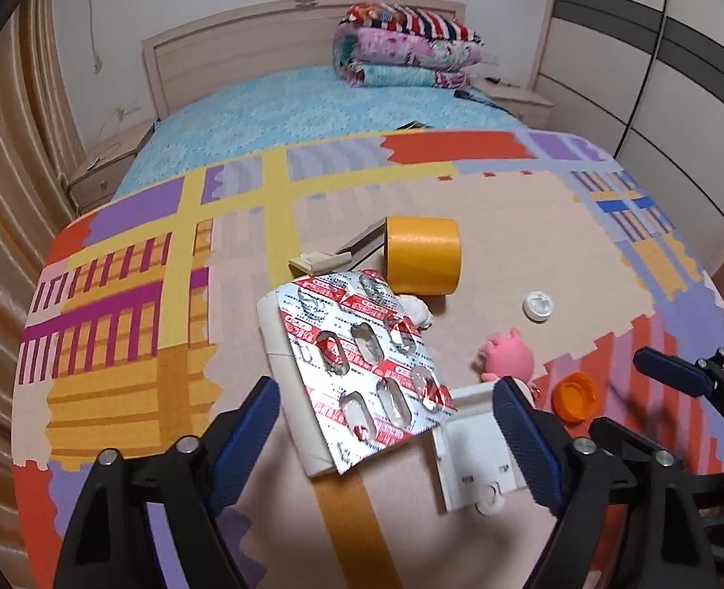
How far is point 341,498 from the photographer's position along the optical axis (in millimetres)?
132

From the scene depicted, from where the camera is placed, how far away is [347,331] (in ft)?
0.469

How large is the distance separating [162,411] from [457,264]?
0.196 meters

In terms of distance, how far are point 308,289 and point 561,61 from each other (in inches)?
91.30

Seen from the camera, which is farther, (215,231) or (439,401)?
(215,231)

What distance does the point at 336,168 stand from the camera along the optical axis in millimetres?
279

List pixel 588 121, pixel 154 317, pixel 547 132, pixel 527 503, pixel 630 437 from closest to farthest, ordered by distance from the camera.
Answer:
pixel 630 437, pixel 527 503, pixel 154 317, pixel 547 132, pixel 588 121

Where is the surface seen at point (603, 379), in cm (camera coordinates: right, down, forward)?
(16.2, 5.8, 15.9)

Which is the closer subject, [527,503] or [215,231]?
[527,503]

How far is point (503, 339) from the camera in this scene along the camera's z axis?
158 mm

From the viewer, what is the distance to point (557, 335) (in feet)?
0.592

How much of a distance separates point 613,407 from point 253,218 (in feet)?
1.000

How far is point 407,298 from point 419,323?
1.6 centimetres

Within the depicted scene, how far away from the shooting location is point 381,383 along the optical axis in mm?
132

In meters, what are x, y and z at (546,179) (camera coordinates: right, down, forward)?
(0.199, -0.127, 0.282)

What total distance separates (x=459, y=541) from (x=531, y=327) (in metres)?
0.140

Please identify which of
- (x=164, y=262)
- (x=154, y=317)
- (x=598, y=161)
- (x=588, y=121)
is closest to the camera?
(x=154, y=317)

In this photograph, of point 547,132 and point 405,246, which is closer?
point 405,246

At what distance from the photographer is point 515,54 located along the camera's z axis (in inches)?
57.51

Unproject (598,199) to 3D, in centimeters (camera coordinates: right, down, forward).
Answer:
(26.5, -11.0, 26.8)

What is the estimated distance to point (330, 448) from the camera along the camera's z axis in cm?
11.1

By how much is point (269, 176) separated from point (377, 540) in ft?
0.970

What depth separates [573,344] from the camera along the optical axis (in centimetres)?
17.6
